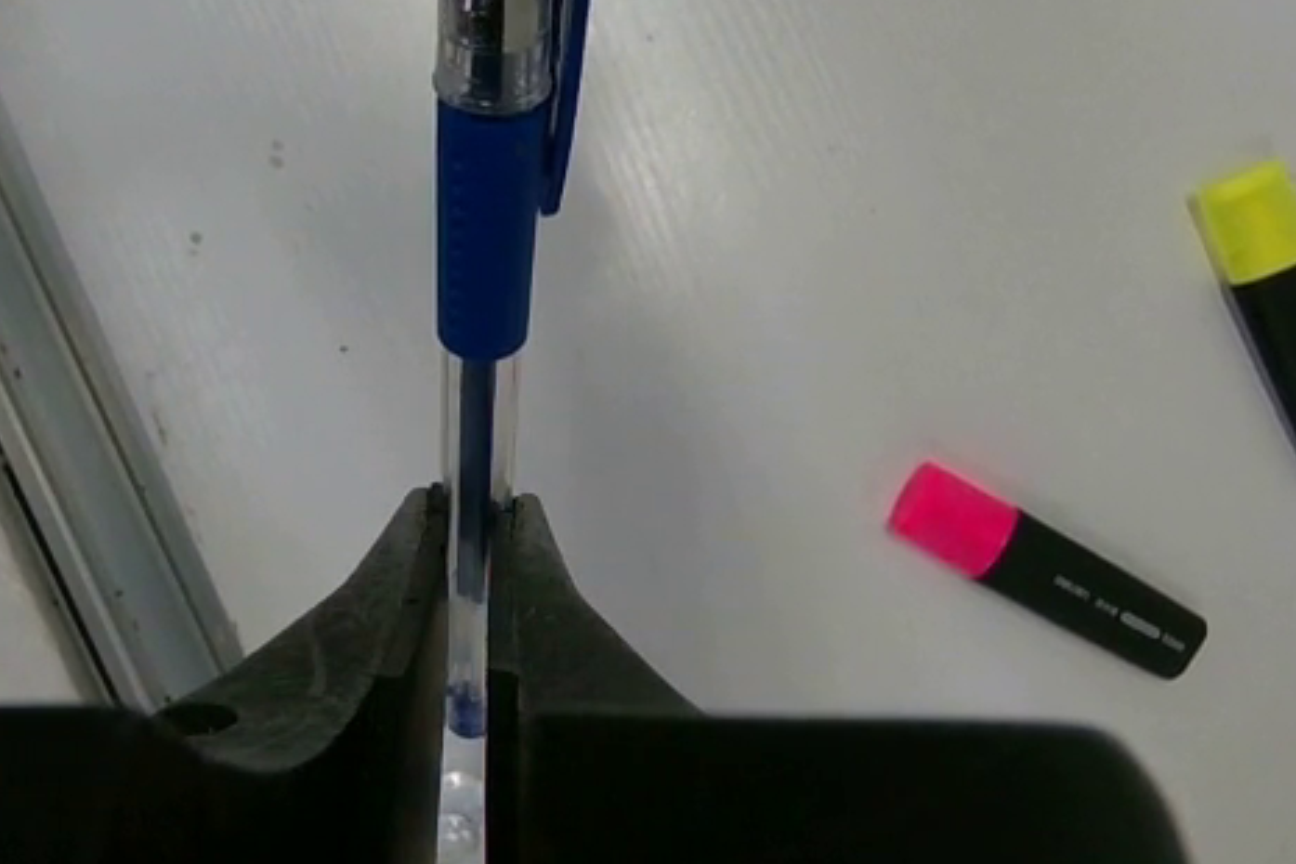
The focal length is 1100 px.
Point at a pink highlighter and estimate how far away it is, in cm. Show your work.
Location: (1038, 567)
Opposite edges: (899, 490), (1197, 654)
Size in the image = sqrt((1197 - 899)^2 + (654 - 490)^2) = 340 px
Actual size: about 10.8 cm
Depth = focal length * actual size / size in the image = 1100 * 10.8 / 340 = 34.9 cm
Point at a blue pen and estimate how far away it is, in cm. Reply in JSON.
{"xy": [483, 246], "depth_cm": 11.0}
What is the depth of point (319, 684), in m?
0.083
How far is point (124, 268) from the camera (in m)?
0.381
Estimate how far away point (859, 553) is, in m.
0.366
